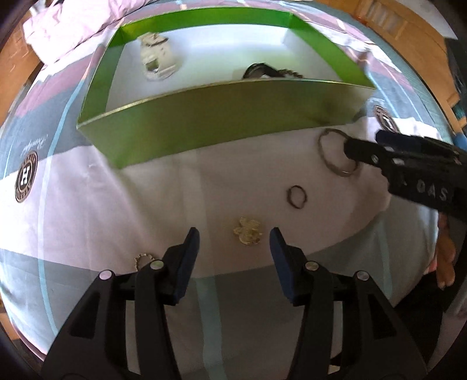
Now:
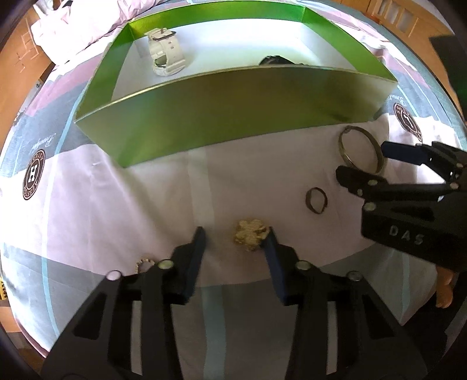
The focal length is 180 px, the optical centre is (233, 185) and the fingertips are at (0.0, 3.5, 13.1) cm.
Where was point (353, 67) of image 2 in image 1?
[336, 75]
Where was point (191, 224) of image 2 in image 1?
[185, 222]
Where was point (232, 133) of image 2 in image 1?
[221, 137]
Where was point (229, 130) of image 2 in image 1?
[218, 135]
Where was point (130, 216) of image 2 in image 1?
[127, 215]
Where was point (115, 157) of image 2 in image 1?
[112, 159]
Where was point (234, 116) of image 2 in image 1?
[222, 122]
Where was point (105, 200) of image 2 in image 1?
[102, 200]
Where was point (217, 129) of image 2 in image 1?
[207, 134]
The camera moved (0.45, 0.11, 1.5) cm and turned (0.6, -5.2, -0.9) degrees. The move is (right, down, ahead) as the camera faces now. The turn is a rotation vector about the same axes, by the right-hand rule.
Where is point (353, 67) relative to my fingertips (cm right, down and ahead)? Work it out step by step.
Match in image 1: (336, 75)
Lens distortion: too large to triangulate
Depth ≈ 14.7 cm
Right of the camera ≈ 14.8 cm
Down from the camera ≈ -14.5 cm
Offset = (right, down, depth) - fingertips = (14.8, -14.5, 14.7) - (0.0, 3.5, 13.1) = (14.8, -18.0, 1.6) cm
Is that point where the fingertips would close? no
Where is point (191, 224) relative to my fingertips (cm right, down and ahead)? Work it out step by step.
Match in image 1: (185, 222)
Lens distortion: small
With the camera's turn undone = (185, 222) rotated by (-0.6, 5.2, 0.9) degrees = (201, 223)
Parallax in x = 201 - 191 = 10 px
Pixels from centre = 201 - 233 = -32 px
Depth = (focal length × move right - pixels from centre × move ahead) / parallax = (180 × 0.45 - (-32) × 1.5) / 10 = (81 - (-48)) / 10 = 129 / 10 = 12.9 cm
Right of the camera = (x - centre x) × depth / focal length = (191 - 233) × 12.9 / 180 = -3.0 cm
Down from the camera = (y - centre y) × depth / focal length = (224 - 185) × 12.9 / 180 = 2.8 cm
Offset = (right, down, depth) - fingertips = (-3.0, 2.8, 12.9) - (0.0, 3.5, 13.1) = (-3.0, -0.7, -0.2) cm
Is that point where the fingertips would close? maybe
